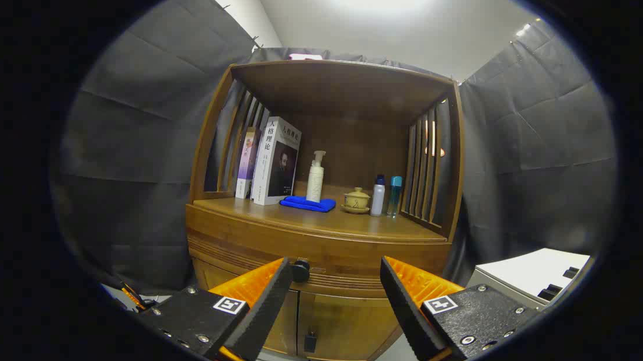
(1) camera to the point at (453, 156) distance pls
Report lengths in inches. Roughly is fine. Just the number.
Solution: 12
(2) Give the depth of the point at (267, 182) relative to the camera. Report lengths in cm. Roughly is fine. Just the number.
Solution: 49
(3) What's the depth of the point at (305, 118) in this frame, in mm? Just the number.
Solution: 704
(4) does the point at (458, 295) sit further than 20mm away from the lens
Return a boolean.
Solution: True
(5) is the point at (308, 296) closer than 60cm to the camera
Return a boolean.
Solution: True
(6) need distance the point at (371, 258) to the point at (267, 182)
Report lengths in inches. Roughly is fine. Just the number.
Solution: 13
